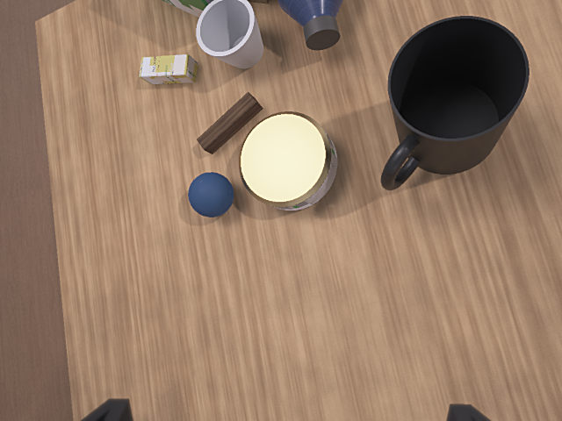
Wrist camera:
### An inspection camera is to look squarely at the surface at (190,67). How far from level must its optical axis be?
1°

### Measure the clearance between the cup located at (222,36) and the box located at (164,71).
3 centimeters

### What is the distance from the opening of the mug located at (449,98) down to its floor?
9 centimeters

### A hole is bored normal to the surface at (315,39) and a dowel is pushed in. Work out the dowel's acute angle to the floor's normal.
90°

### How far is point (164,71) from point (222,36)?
7 centimeters

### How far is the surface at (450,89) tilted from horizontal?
0°

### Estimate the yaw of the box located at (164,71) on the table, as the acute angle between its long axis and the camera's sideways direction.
7°

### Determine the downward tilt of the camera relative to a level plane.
69°

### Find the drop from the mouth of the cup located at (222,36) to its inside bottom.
5 centimeters

